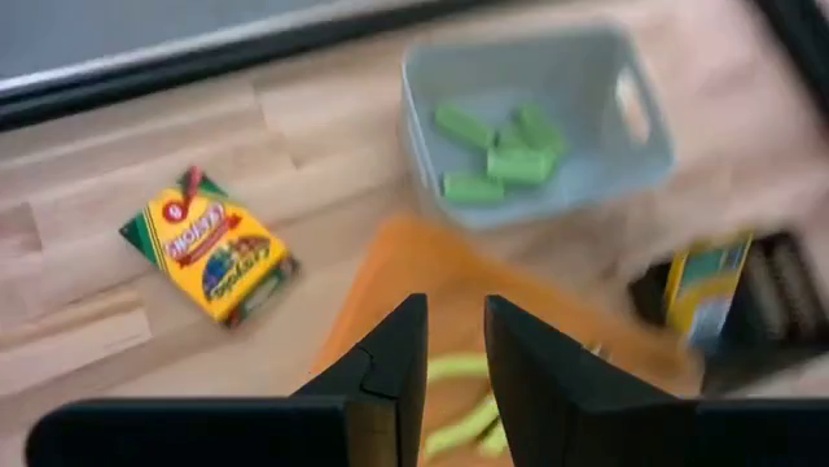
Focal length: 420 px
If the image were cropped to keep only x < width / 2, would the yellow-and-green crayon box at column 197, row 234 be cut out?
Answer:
No.
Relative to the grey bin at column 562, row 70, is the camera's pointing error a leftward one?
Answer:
Yes.
